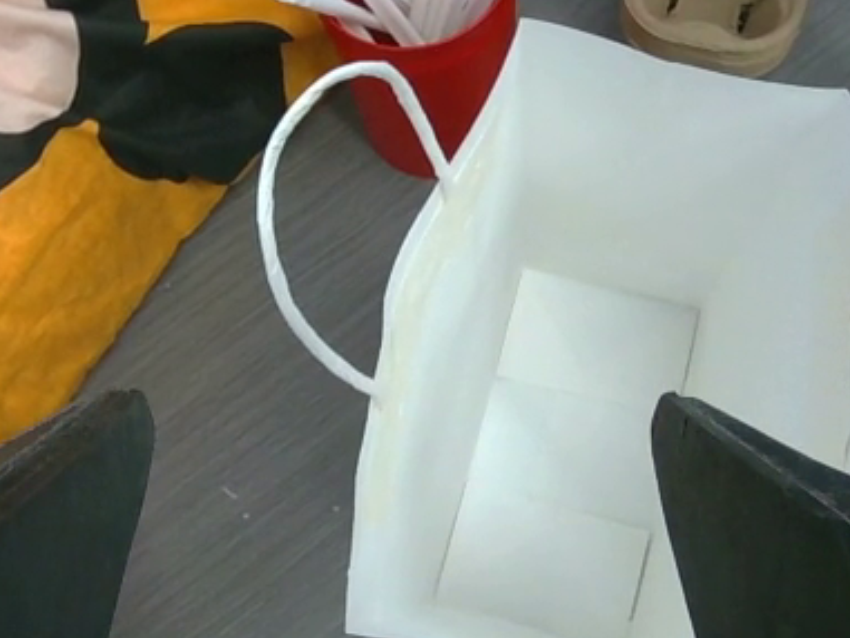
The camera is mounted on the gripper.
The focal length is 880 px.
<question>How far is the red cup at column 454, row 70 from my fingertips? [centimeters] Use a full sentence.</question>
<answer>From the end effector fingertips to the red cup at column 454, row 70 it is 34.5 cm.</answer>
